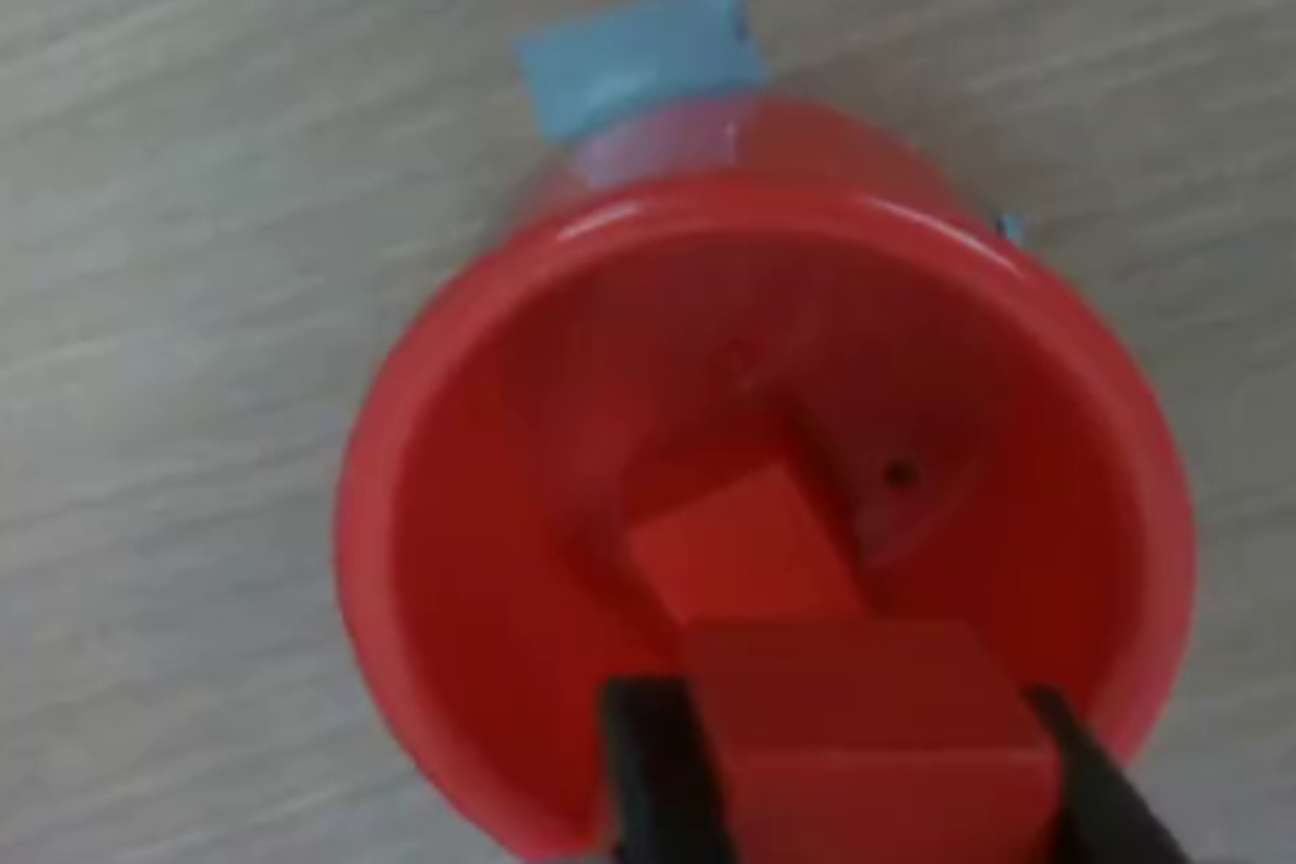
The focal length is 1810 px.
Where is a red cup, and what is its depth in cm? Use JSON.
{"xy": [740, 278], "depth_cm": 26.8}
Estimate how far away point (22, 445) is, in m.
0.30
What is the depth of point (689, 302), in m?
0.27
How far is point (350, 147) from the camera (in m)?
0.28
